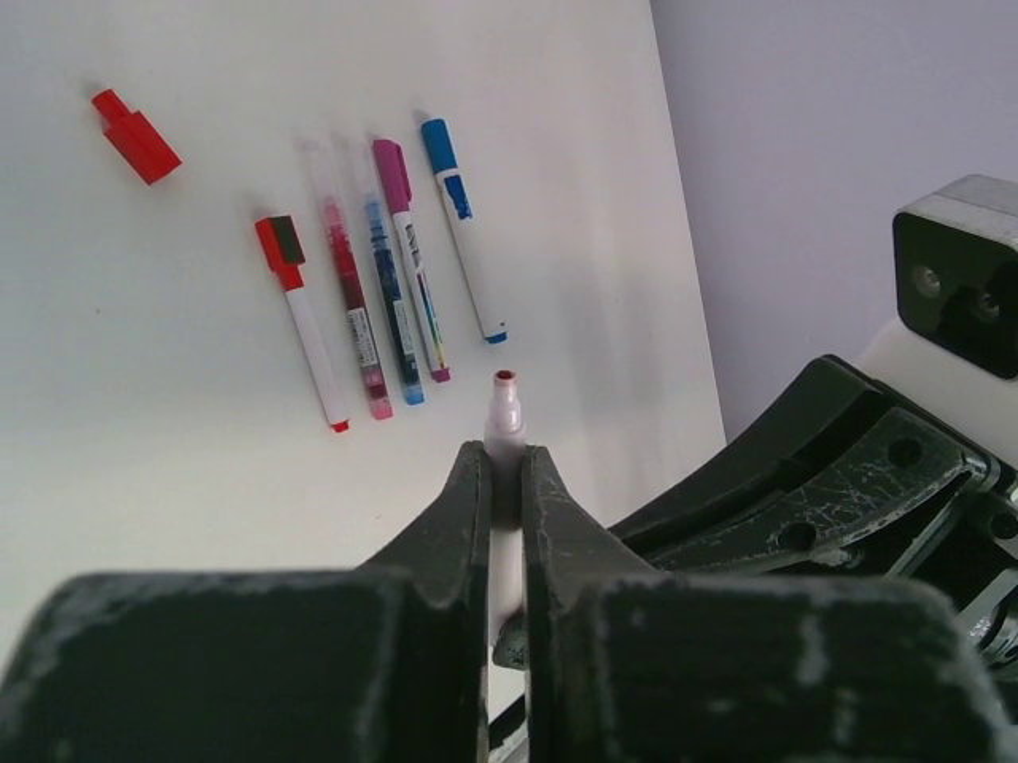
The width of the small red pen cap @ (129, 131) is 16 millimetres.
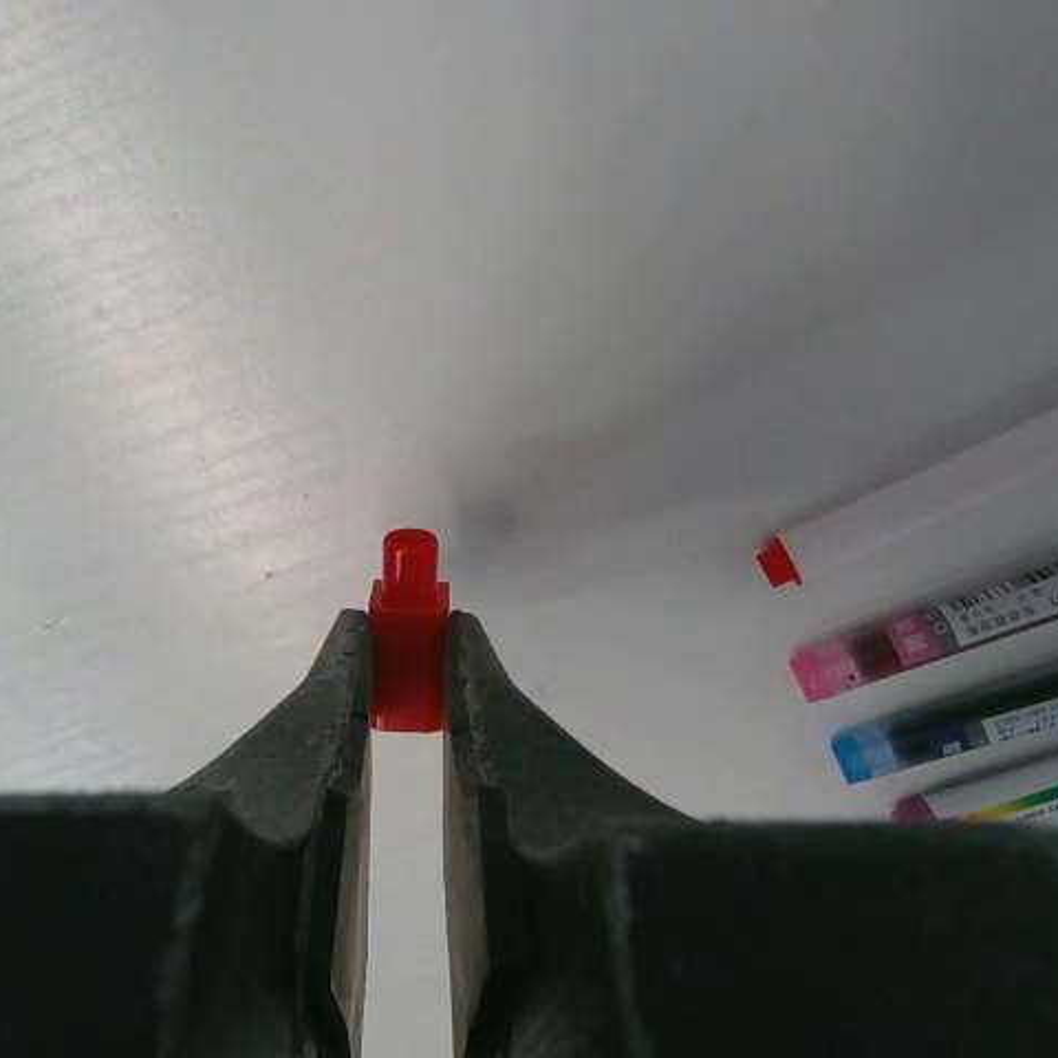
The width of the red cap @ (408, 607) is 11 millimetres.
